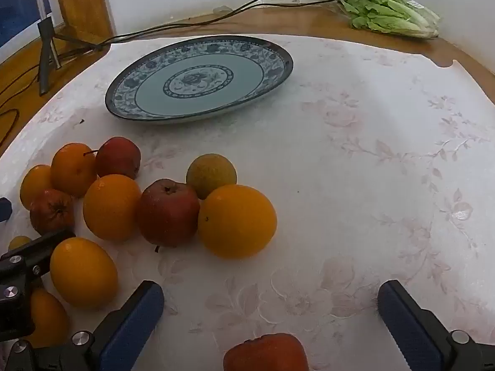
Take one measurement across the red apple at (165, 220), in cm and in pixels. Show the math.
True size ~ 3.0 cm
Edge pixels: (162, 245), (172, 180)
Size in the image = sqrt((172 - 162)**2 + (245 - 180)**2) = 66 px
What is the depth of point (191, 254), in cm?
12.3
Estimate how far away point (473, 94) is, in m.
0.228
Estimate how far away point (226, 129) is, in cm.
17.7
